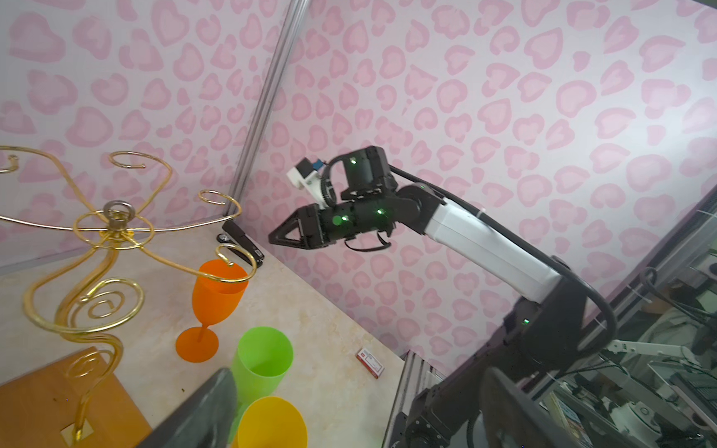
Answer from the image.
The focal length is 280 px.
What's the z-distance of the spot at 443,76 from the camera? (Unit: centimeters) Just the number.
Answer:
68.9
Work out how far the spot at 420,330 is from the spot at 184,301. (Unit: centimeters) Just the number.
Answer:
61.7
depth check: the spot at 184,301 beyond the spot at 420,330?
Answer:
no
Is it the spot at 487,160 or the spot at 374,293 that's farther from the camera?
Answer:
spot at 374,293
